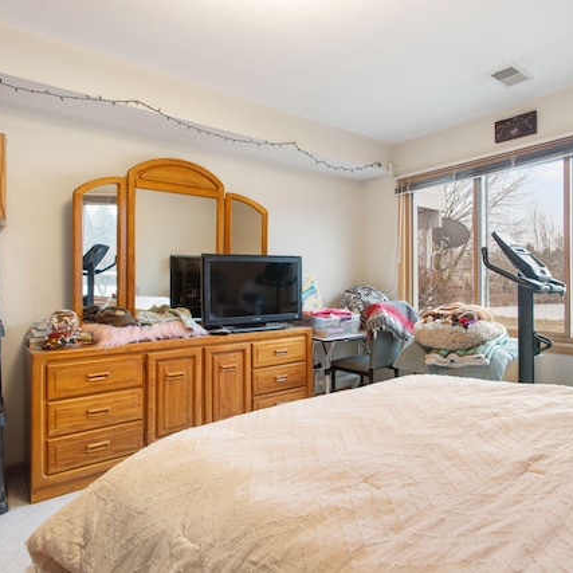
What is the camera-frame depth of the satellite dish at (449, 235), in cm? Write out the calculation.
Opposite edges: (432, 232), (470, 233)
Physical size across the line of sight ≈ 35.1 cm
Apparent size = sqrt((470 - 432)^2 + (233 - 232)^2) = 38 px
Focal length ≈ 430 px
Depth = focal length * physical size / apparent size = 430 * 35.1 / 38 = 397.2 cm
